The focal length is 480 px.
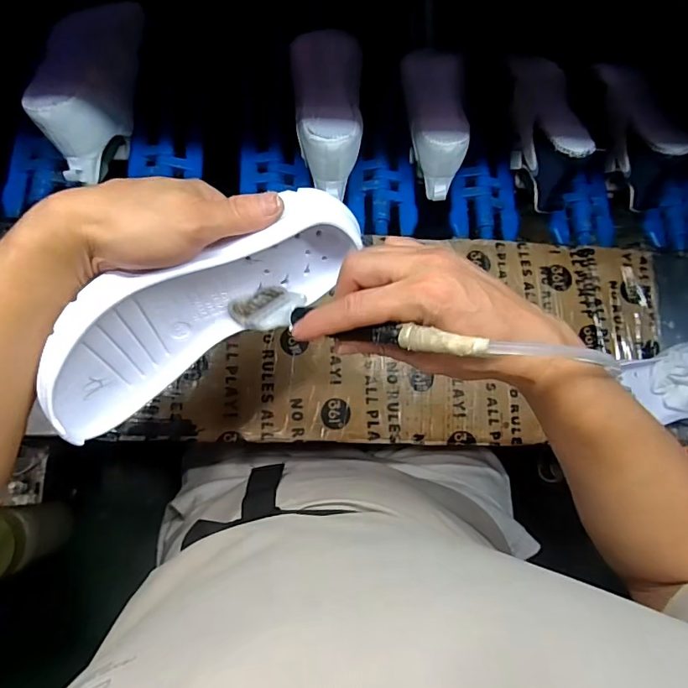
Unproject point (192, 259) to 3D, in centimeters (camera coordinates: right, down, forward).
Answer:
(-9.6, -5.4, 30.5)

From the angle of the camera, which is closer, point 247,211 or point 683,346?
point 247,211

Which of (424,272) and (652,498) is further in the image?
(652,498)

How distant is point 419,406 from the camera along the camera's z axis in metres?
0.547

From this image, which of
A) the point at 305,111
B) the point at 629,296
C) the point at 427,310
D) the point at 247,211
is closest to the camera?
the point at 427,310

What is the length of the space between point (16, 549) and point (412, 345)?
522 millimetres

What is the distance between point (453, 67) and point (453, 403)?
437 mm

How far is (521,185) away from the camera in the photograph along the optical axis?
26.96 inches

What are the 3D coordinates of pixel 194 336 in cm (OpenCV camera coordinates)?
(-10.8, -0.5, 34.7)

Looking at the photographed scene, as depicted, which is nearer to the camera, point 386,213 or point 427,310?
point 427,310

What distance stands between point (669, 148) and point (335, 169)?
402 mm

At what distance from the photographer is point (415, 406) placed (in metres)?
0.547

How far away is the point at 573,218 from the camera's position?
0.655 metres

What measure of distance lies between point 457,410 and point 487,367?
0.277 meters

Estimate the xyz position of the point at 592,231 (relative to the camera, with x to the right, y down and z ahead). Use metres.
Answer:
(0.336, -0.151, 0.650)

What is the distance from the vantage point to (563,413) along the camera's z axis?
294 mm

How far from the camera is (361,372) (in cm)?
54.4

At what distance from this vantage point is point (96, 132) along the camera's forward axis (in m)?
0.544

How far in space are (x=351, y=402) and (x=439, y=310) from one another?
0.288 m

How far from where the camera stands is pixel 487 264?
0.586 metres

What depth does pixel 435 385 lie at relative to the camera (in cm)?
55.2

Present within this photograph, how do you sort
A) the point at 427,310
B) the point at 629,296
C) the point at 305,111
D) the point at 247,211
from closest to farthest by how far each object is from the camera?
the point at 427,310, the point at 247,211, the point at 305,111, the point at 629,296

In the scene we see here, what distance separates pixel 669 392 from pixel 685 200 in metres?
0.325
